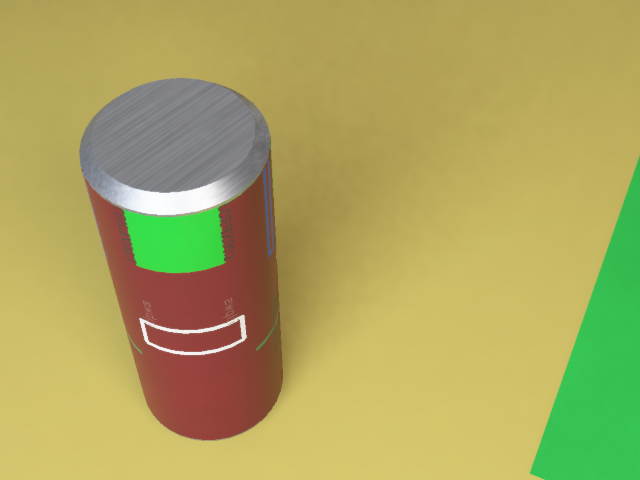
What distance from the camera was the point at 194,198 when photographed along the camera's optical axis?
0.822 ft

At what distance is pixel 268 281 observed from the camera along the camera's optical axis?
29.9 cm

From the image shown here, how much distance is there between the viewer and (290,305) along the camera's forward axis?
39.1cm

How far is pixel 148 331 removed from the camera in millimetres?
298

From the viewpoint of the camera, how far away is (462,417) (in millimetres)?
359

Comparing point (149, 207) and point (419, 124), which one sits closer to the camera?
point (149, 207)

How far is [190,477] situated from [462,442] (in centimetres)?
10.0

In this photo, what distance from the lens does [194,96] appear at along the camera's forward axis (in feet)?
0.895

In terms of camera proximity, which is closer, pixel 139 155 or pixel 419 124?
pixel 139 155

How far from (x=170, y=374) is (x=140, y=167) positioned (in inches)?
3.42

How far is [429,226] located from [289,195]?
0.064 m

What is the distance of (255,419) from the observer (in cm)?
34.8

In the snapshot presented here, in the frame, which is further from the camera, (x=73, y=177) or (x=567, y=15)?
(x=567, y=15)

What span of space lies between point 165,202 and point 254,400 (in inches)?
4.40

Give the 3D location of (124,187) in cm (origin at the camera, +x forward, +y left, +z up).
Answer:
(25.1, 5.1, 1.4)

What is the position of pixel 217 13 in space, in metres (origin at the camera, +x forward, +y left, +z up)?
(0.511, 0.055, 0.121)

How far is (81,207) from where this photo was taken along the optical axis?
1.392 feet

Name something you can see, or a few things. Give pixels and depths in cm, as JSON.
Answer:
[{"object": "can", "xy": [191, 250], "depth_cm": 26.2}]
